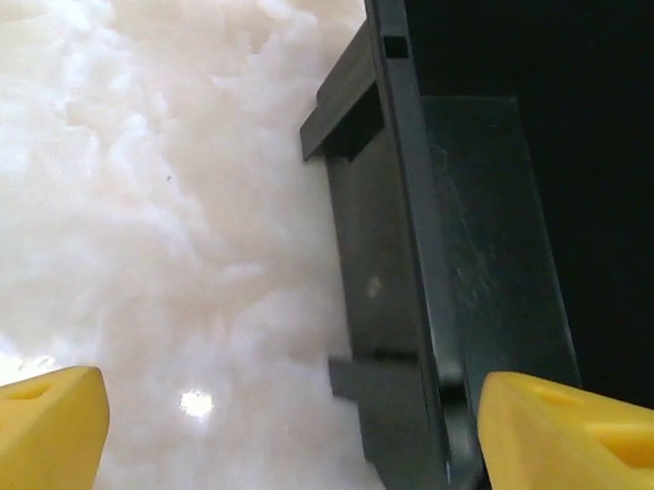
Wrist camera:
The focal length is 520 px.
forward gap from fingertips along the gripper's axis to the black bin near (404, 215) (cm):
5
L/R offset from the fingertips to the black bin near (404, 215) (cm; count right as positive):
3
